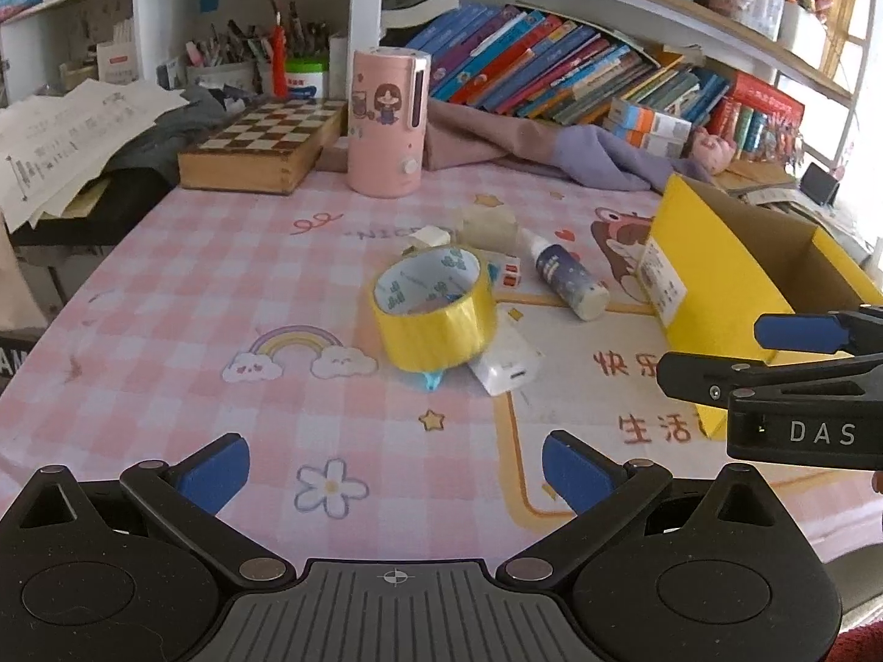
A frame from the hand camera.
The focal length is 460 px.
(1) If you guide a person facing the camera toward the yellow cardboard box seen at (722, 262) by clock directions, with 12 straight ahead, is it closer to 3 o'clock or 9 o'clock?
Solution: 9 o'clock
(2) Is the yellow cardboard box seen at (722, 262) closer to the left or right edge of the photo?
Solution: right
